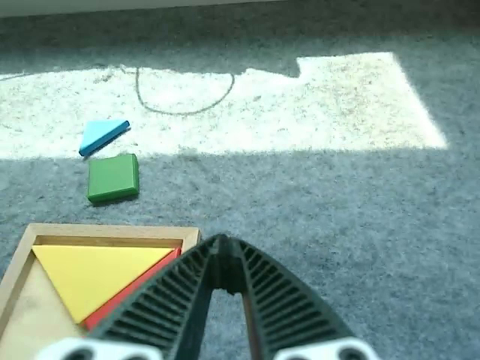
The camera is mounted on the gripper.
**Find the green square in the image. Is the square wooden tray at <35, 319> to the right or left of it?
(a) right (b) left**
(b)

**Looking at the frame, which way is the green square from the square wooden tray at <35, 319>, up or down?
(a) down (b) up**
(b)

**For grasp planning: is the width of the green square less than 2.1 inches?
(a) Yes (b) No**
(a)

**Imagine sliding the blue triangle at <99, 133> to where the green square at <112, 175> is: how far left/right, up/down and forward/back does it go, by the camera's axes?
(a) 0.9 inches to the right / 1.4 inches up / 1.1 inches back (b) 0.9 inches to the left / 1.4 inches up / 1.1 inches back (c) 0.9 inches to the left / 1.4 inches down / 1.1 inches back (d) 0.9 inches to the right / 1.4 inches down / 1.1 inches back**
(d)

